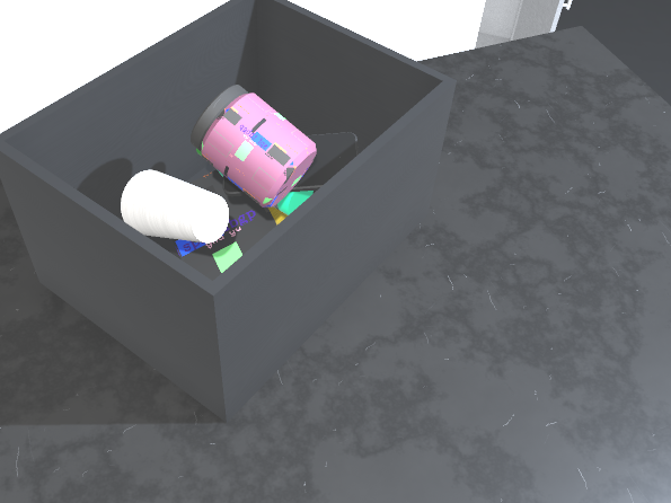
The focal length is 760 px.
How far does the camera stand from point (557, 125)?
1.166 m

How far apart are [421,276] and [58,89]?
80.7 cm

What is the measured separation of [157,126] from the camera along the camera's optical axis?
927 mm

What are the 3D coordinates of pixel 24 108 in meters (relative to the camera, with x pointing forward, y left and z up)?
(1.370, 0.561, 0.257)

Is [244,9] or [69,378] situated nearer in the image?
[69,378]

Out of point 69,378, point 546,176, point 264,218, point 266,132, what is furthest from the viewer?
point 546,176

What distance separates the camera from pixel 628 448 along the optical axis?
80.8cm

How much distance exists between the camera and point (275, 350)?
0.812 m

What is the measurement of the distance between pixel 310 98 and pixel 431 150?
0.201 metres

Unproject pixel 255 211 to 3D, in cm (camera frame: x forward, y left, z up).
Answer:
(90.3, 9.6, 4.8)

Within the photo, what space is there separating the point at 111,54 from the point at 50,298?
62.5cm

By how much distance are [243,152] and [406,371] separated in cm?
30.9

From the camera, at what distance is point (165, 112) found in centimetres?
92.5

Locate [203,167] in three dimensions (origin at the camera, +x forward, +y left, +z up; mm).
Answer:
(1051, 183, 117)

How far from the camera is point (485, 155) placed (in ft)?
3.642

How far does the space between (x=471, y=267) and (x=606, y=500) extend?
1.056 feet

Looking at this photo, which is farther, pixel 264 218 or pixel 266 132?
pixel 264 218

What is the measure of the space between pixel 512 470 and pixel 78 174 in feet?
1.884

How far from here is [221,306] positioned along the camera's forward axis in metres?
0.657

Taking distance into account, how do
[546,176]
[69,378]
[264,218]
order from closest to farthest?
[69,378]
[264,218]
[546,176]

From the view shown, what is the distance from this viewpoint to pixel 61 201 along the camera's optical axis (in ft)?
2.352

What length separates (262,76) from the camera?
3.429ft
